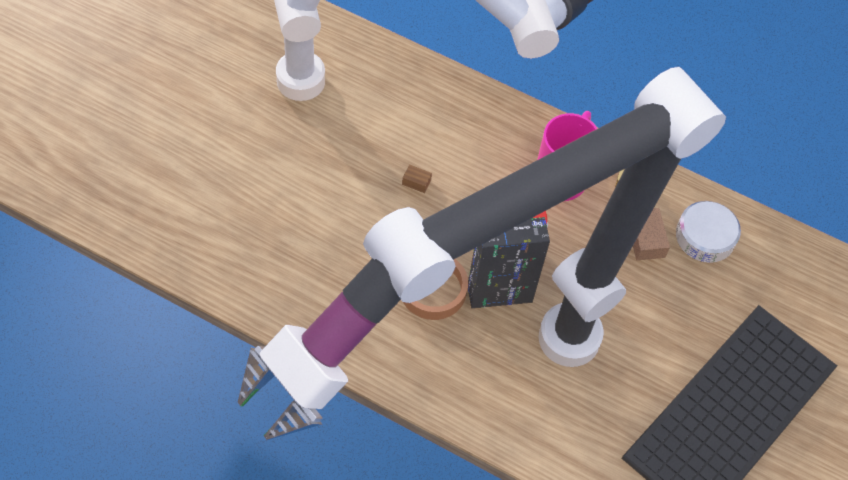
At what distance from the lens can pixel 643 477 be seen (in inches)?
62.25

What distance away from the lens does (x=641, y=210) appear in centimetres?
136.6

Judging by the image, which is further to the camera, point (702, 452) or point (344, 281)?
point (344, 281)

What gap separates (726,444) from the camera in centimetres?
159.7

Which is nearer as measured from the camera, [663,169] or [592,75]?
[663,169]

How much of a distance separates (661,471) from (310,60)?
752mm

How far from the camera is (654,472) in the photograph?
5.156ft

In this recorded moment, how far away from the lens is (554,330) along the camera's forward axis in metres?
1.641

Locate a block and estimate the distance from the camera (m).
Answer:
(417, 178), 1.765 m

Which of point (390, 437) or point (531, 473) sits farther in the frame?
point (390, 437)

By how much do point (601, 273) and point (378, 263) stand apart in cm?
37.4

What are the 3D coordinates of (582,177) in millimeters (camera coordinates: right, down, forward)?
(155, -61, 1223)

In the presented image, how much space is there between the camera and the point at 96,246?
1.706m

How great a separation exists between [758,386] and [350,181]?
0.626m

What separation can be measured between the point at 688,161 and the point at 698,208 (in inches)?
49.85

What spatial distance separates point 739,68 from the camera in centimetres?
313.0

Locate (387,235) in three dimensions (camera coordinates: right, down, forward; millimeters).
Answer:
(-35, -4, 1188)

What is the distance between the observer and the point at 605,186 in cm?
179.9
